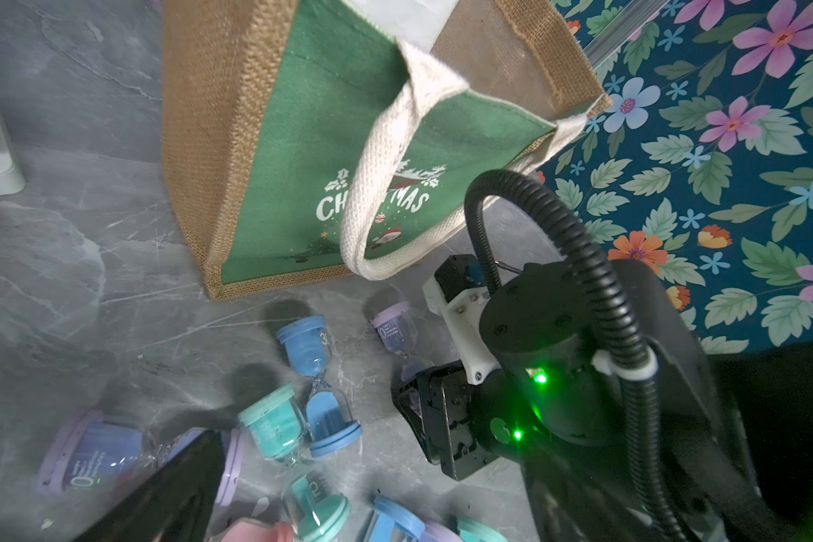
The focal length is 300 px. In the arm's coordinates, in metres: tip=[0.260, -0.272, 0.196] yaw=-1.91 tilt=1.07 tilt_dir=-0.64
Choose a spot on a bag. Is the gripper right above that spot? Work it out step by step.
Bag: at (332, 134)
Where the gripper would land: (272, 453)
Gap right in the image ≈ -0.023 m, after correcting for the viewing angle (in raw pixels, the point is right of the landing spot)
Gap up in the image ≈ 0.130 m
Image right, in the arm's axes = (cos(yaw), sin(yaw)) = (cos(-1.91), sin(-1.91)) = (-0.333, -0.943)
Image up, in the arm's axes = (-sin(yaw), cos(yaw)) = (0.943, -0.333)
Move = gap right * image right + gap up * image up = -0.023 * (-0.333, -0.943) + 0.130 * (0.943, -0.333) = (0.130, -0.022) m
Target = tip + move = (0.260, -0.272) + (0.130, -0.022) = (0.390, -0.294) m
Length of the move = sqrt(0.130^2 + (-0.022)^2) = 0.132 m
Lined up (within 0.02 m)? 0.132 >= 0.02, so no
